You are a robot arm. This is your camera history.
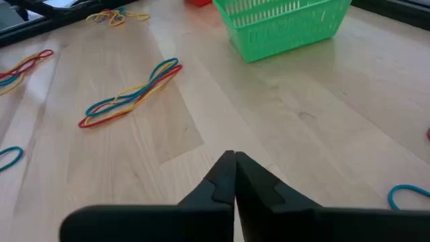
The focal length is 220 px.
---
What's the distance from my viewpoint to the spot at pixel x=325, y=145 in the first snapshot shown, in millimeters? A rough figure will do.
187 mm
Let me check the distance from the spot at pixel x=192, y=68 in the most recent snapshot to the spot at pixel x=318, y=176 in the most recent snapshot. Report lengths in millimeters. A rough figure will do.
216 mm
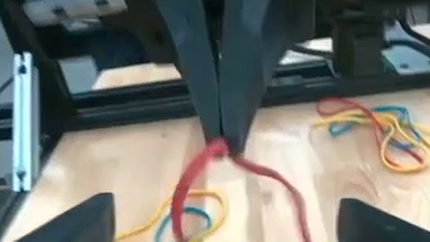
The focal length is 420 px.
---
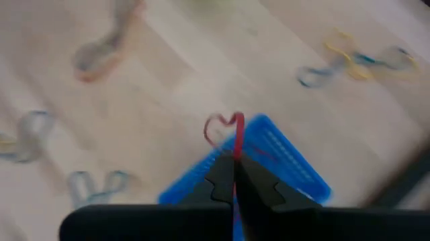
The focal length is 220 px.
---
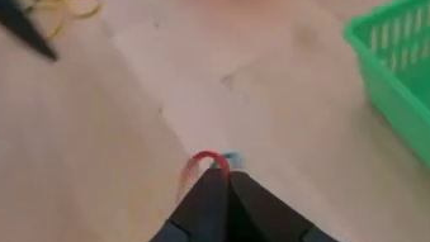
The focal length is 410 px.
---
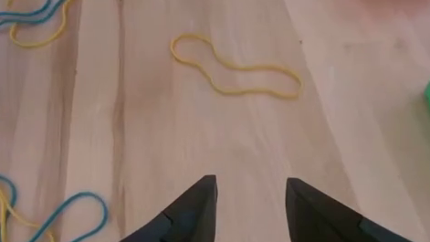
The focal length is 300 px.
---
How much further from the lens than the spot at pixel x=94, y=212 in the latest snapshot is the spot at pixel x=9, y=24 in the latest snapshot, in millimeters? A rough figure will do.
101 mm
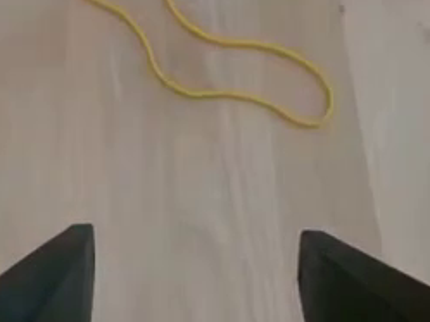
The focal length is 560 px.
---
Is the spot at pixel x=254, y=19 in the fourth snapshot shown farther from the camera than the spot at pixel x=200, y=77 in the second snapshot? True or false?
True
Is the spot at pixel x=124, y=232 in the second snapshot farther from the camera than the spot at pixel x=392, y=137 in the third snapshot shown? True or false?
True
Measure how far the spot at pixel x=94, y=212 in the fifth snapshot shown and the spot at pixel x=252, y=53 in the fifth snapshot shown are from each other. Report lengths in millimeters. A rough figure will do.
214 mm
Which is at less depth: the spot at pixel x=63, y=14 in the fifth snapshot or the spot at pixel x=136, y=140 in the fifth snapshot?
The spot at pixel x=136, y=140 in the fifth snapshot
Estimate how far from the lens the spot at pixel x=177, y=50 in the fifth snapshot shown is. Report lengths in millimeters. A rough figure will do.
317 mm
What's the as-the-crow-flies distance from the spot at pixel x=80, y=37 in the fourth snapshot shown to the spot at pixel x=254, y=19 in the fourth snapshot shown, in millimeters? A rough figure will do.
148 mm
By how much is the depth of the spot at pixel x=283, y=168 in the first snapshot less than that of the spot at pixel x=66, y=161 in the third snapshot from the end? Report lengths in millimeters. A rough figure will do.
96 mm
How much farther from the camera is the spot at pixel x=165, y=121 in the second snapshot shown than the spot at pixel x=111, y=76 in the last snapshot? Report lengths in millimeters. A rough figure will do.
258 mm
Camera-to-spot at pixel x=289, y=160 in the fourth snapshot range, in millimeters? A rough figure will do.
244 mm
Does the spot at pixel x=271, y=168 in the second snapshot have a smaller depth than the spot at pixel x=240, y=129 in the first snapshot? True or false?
False
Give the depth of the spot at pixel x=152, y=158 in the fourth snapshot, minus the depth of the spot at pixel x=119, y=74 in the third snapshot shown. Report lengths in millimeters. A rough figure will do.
-56 mm
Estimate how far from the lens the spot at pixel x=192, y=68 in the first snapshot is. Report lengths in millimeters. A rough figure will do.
310 mm
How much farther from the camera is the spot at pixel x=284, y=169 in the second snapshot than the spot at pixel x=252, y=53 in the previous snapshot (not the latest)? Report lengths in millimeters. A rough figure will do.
72 mm
